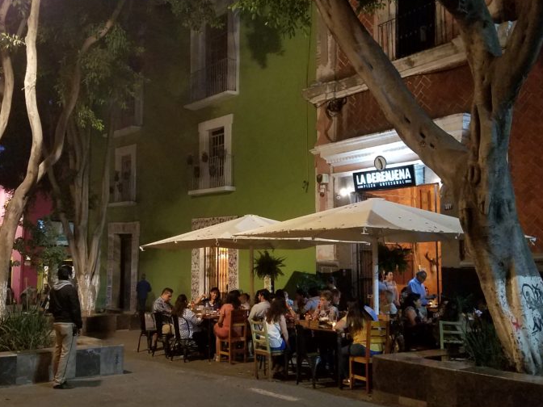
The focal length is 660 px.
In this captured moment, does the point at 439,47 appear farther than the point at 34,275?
No

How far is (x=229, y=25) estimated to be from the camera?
56.4ft

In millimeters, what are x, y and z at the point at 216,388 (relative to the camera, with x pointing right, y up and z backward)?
(-708, -2388, -8544)

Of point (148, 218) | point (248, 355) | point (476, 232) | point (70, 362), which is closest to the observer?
point (476, 232)

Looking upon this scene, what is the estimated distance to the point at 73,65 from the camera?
521 inches

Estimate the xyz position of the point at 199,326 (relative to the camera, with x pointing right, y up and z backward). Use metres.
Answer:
(-1.27, -2.18, -11.63)

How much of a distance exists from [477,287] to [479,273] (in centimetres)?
460

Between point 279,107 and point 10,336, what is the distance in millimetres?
8980

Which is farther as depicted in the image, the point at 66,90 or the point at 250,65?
the point at 250,65

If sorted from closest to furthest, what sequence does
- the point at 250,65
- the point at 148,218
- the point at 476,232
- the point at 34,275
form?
the point at 476,232
the point at 250,65
the point at 148,218
the point at 34,275

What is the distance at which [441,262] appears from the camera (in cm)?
1242

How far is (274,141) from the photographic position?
1608 centimetres

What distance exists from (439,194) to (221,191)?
671 centimetres

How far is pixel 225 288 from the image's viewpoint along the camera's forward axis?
1743cm

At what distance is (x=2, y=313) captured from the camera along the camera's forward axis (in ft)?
31.9

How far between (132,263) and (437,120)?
38.8ft

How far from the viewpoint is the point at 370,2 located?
10.1 metres

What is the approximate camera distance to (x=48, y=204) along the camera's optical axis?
99.3ft

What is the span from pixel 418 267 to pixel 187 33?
9.56m

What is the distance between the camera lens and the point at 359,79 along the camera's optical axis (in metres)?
13.7

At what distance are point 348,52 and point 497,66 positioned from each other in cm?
173

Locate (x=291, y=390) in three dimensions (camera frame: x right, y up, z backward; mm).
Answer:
(250, -2408, -8566)

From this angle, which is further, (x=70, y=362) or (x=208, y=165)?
(x=208, y=165)
